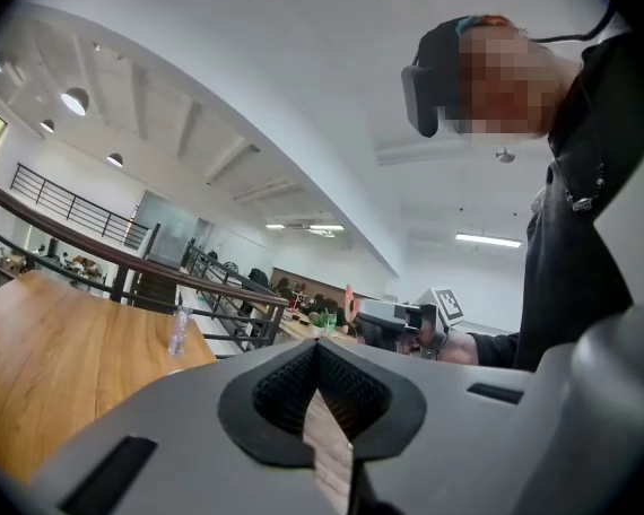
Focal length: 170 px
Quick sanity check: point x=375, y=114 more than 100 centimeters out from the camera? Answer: yes
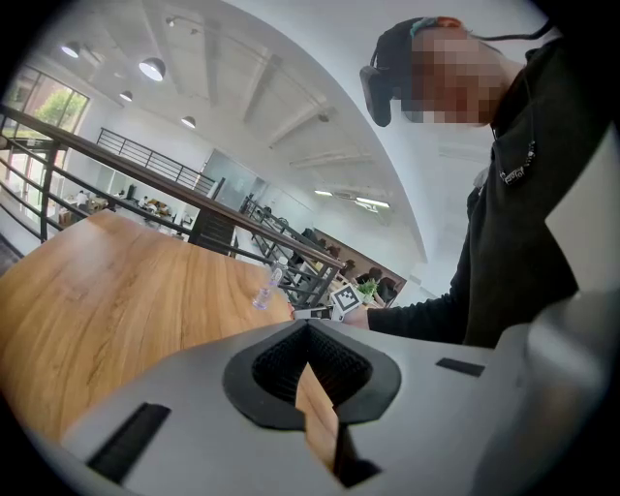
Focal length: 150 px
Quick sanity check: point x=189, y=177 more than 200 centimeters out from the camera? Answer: yes
